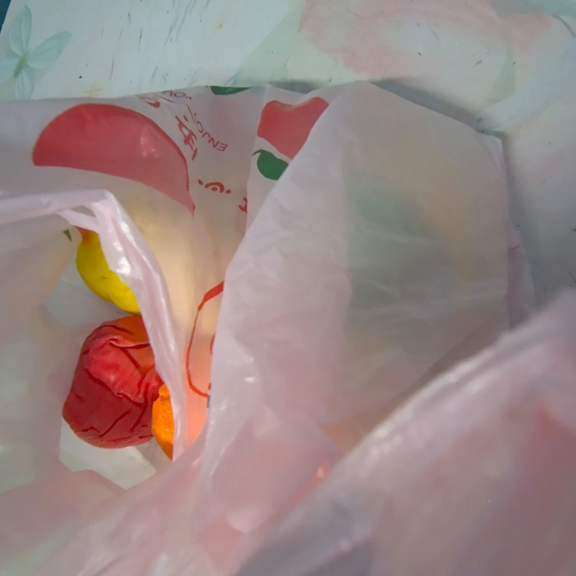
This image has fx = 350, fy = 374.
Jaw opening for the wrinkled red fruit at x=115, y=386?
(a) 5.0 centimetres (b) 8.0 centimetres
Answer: (a) 5.0 centimetres
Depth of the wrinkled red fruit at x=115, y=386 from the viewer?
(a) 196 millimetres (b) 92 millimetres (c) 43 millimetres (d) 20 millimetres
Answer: (a) 196 millimetres
